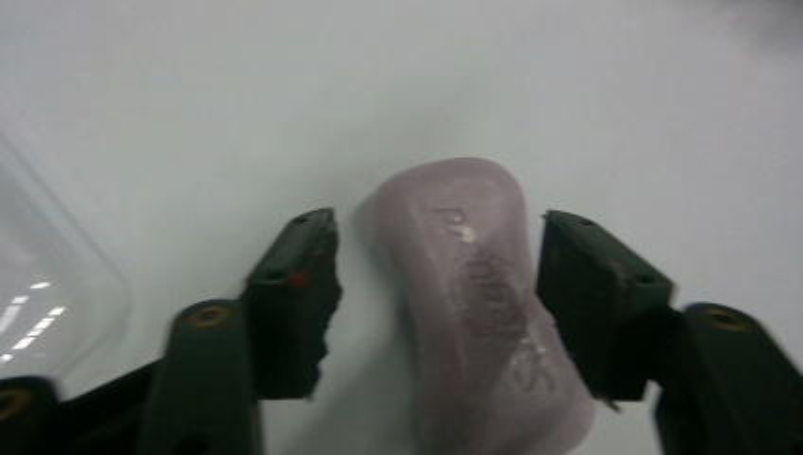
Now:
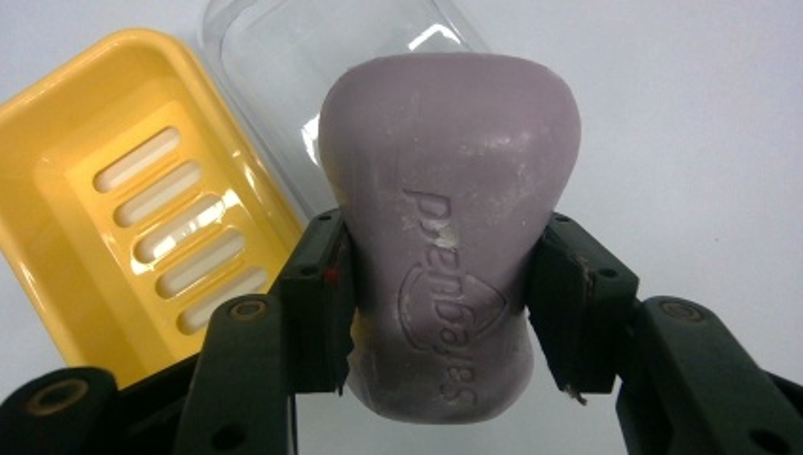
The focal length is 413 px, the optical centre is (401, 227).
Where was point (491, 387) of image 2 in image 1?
moved
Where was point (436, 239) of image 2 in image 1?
moved
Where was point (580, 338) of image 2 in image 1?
on the gripper
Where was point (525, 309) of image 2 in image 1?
on the gripper
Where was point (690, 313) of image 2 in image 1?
on the gripper
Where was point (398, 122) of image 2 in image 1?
moved
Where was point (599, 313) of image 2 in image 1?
on the gripper
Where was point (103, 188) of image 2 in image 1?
out of view
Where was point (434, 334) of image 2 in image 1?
moved
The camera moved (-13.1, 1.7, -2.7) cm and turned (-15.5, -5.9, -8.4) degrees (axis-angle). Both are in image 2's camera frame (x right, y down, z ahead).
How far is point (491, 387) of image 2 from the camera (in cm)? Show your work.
Same point in image 1: it moved, so can't triangulate
Depth by eye ≈ 8.9 cm
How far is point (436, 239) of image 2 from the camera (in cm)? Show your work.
Same point in image 1: it moved, so can't triangulate
Depth by eye ≈ 7.9 cm
